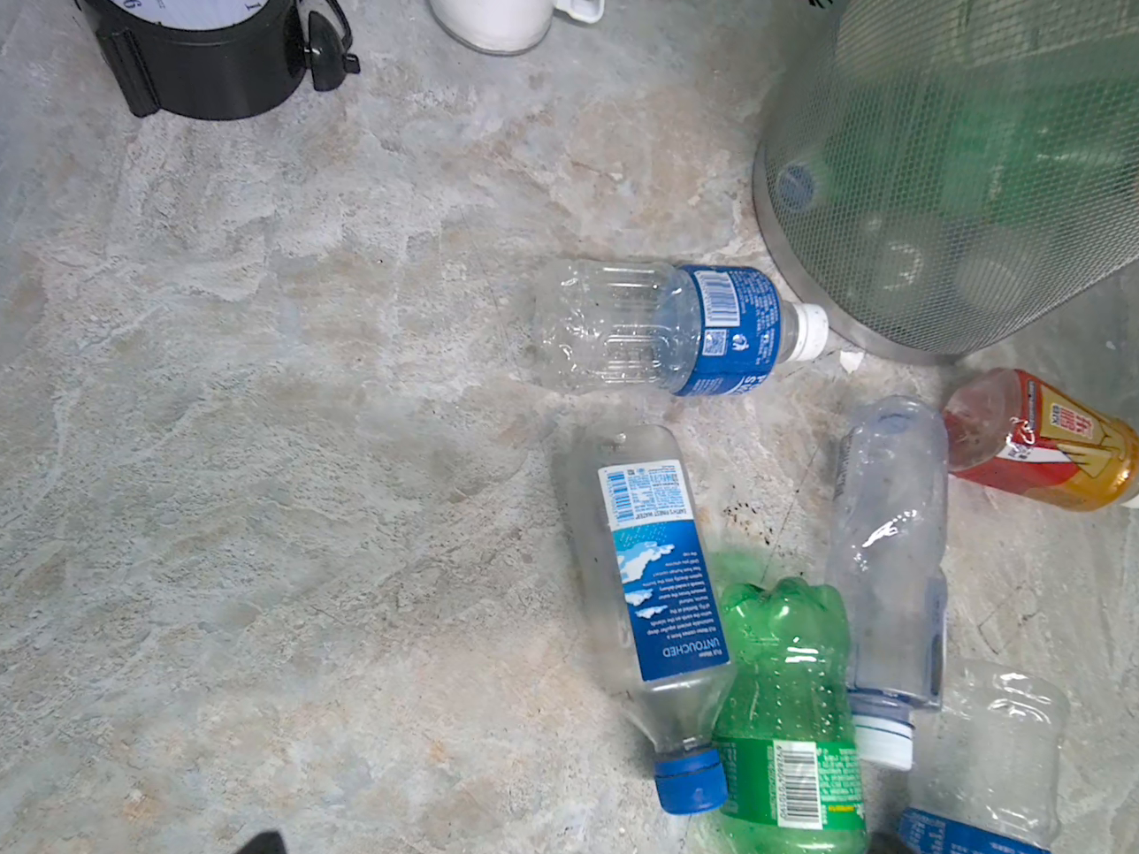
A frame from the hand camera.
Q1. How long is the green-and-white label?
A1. About 0.054 meters.

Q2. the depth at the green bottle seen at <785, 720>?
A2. About 0.254 meters.

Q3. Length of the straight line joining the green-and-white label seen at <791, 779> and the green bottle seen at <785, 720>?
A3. About 0.022 meters.

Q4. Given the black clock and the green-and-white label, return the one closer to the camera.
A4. The green-and-white label.

